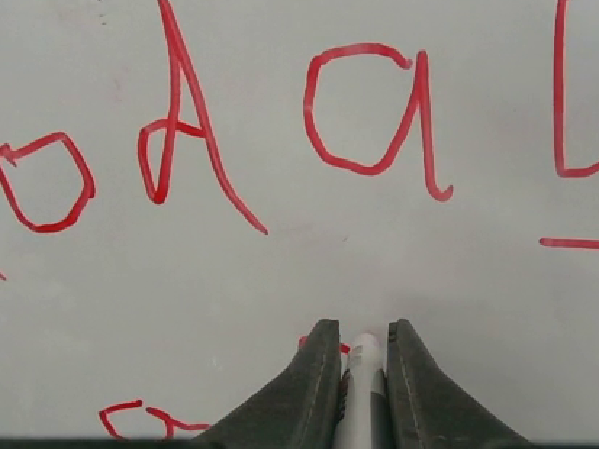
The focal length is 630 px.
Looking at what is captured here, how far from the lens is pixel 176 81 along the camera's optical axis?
17.0cm

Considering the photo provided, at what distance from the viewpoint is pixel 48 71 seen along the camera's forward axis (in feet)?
0.59

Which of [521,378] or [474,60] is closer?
[474,60]

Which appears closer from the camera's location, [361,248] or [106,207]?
[361,248]

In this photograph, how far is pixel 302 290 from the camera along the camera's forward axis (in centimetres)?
19.1

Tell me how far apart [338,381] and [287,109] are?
0.274 feet

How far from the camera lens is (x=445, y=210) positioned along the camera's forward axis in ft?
0.54

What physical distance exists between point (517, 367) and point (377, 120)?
0.280 feet

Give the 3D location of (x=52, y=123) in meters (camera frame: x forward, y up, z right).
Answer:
(0.188, 0.028, -0.069)

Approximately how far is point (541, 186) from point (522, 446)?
0.431 feet

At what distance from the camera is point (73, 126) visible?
0.19 m

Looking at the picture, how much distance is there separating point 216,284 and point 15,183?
6.8 centimetres

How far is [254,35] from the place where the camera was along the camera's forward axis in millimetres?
158

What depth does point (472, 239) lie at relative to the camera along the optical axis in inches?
6.53

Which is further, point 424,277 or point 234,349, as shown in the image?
point 234,349

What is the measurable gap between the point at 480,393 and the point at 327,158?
8.8cm

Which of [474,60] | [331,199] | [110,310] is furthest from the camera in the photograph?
[110,310]

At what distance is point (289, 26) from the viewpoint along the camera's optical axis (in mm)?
154

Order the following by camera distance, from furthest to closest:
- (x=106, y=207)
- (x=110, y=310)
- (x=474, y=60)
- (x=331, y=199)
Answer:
(x=110, y=310) > (x=106, y=207) > (x=331, y=199) > (x=474, y=60)

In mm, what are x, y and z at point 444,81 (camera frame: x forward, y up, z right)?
(149, 34, 35)

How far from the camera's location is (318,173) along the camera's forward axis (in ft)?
0.56

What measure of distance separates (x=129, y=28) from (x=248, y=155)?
43 mm

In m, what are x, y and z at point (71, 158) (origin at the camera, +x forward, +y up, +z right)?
(0.192, 0.019, -0.065)
